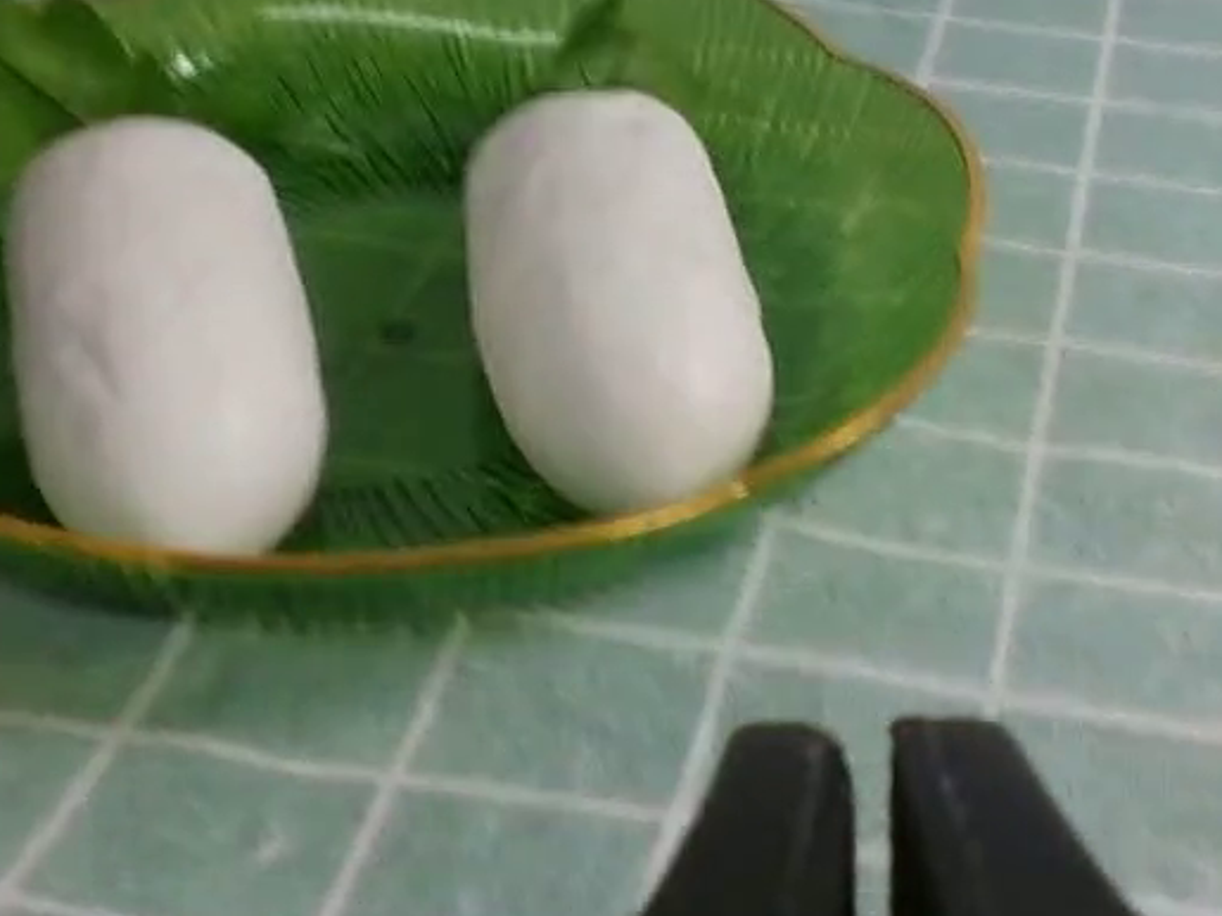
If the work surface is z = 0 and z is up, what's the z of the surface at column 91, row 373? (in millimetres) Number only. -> 45
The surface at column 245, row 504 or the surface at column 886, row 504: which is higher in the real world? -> surface at column 245, row 504
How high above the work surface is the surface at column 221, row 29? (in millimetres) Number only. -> 32
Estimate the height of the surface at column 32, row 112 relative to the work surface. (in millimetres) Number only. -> 28
